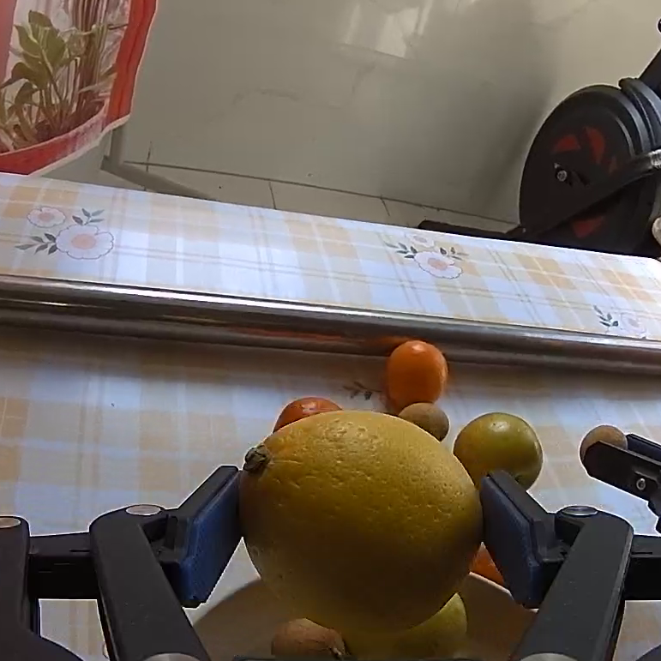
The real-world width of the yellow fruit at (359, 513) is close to 50 millimetres.
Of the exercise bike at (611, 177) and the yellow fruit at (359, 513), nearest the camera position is the yellow fruit.
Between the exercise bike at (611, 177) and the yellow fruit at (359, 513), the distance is 1231 millimetres.
